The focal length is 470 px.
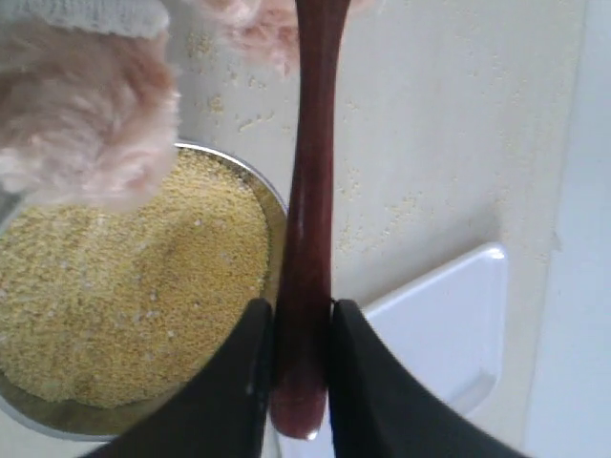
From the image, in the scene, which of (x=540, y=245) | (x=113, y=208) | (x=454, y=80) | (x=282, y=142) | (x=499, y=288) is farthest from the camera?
(x=540, y=245)

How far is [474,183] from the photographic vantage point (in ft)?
1.35

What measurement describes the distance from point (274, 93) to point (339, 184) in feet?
0.27

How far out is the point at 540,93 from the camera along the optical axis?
42.9 cm

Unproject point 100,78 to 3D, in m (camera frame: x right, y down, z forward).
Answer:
(-0.047, -0.031, 0.111)

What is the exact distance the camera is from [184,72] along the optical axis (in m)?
0.25

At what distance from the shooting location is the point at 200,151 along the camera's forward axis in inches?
8.08

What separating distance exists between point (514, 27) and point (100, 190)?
0.37 metres

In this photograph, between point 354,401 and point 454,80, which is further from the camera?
point 454,80

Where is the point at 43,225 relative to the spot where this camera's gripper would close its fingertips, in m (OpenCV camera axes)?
(-0.103, -0.025, 0.070)

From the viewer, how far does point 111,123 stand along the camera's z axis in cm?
11.1

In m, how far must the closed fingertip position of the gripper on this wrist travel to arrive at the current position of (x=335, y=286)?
0.23

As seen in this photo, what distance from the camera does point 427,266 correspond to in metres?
0.41

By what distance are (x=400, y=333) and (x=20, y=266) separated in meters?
0.31

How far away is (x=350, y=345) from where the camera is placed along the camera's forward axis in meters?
0.09

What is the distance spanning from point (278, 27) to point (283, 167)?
4.94 inches

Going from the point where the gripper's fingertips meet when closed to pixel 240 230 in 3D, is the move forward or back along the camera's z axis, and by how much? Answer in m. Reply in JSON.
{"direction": "forward", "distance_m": 0.121}

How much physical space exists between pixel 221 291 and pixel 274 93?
11.9 centimetres

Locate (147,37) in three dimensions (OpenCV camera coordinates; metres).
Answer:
(-0.043, -0.048, 0.132)

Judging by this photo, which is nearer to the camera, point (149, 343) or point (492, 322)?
point (149, 343)

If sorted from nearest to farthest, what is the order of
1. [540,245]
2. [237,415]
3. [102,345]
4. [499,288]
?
[237,415] < [102,345] < [499,288] < [540,245]

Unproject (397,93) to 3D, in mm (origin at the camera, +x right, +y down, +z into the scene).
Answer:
(67, -83, 334)

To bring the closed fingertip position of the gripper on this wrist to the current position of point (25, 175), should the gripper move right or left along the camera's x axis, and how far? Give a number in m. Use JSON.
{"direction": "left", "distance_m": 0.065}

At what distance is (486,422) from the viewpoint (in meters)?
0.55

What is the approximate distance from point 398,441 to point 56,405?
7.67 inches

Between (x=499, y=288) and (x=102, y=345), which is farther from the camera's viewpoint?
(x=499, y=288)

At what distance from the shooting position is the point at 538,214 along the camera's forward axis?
48.3 centimetres
